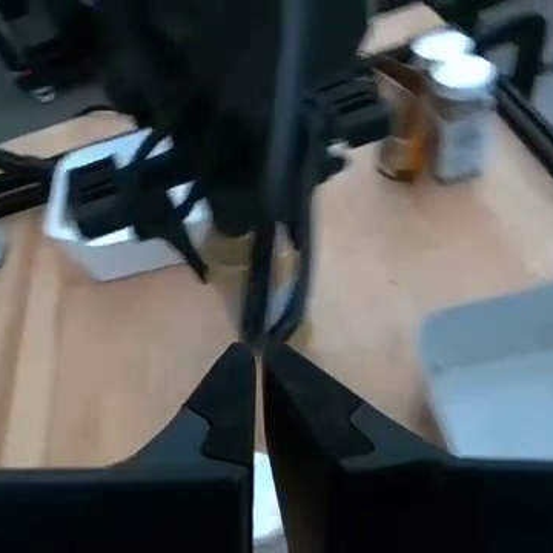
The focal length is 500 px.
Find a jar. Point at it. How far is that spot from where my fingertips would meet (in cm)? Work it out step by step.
Where the fingertips would meet: pixel (251, 363), depth: about 10.9 cm
Jar: pixel (466, 76), depth: about 40.5 cm
Forward = object depth - fingertip depth = 40.5 - 10.9 = 29.6 cm
Right of the fingertips: about 20.5 cm
Down from the fingertips: about -18.5 cm
Total distance = sqrt(forward^2 + right^2 + down^2) = sqrt(29.6^2 + 20.5^2 + (-18.5)^2) = 40.5 cm
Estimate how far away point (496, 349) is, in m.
0.350
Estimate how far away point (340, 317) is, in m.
0.425
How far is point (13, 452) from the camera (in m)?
0.438
